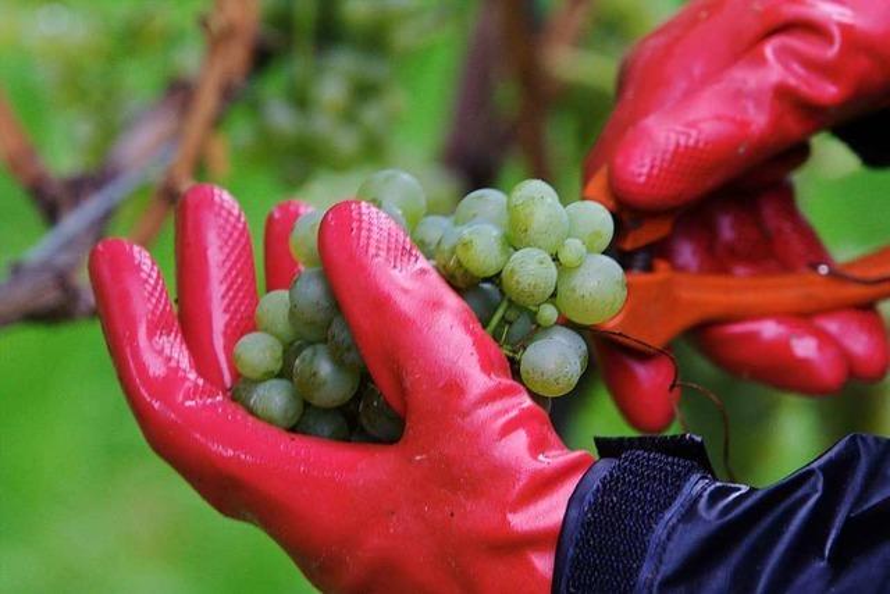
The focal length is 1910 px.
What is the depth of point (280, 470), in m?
0.414
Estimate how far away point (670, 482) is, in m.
0.405
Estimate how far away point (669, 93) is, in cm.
48.6
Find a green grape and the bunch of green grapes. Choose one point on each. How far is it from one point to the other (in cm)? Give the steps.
Green grape: at (536, 217), depth ≈ 41.6 cm
Bunch of green grapes: at (488, 273), depth ≈ 41.6 cm
Difference in the image plane ≈ 1.6 cm
Depth difference = 41.6 - 41.6 = 0.0 cm
Total distance = √(difference in the image plane² + depth difference²) = √(1.6² + 0.0²) = 1.6 cm
